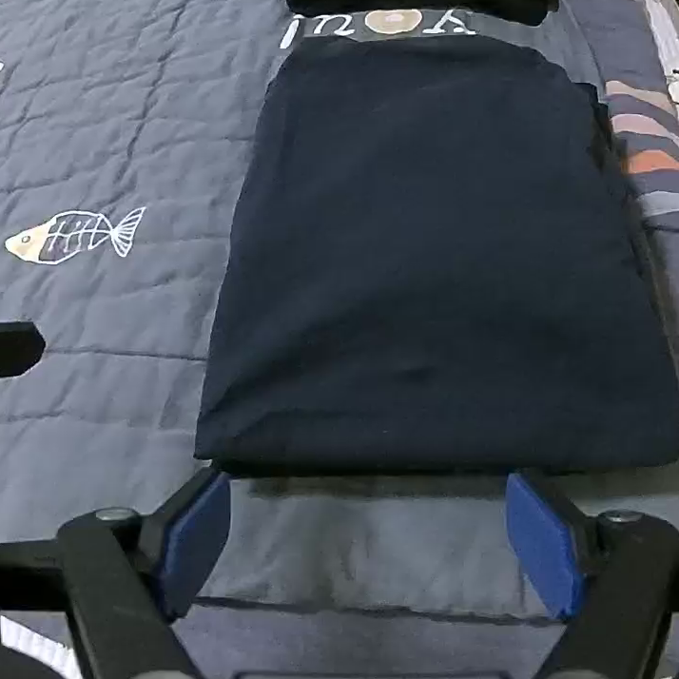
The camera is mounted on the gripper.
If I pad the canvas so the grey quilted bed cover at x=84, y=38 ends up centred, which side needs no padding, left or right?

right

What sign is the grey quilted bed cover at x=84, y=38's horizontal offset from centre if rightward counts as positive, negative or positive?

negative

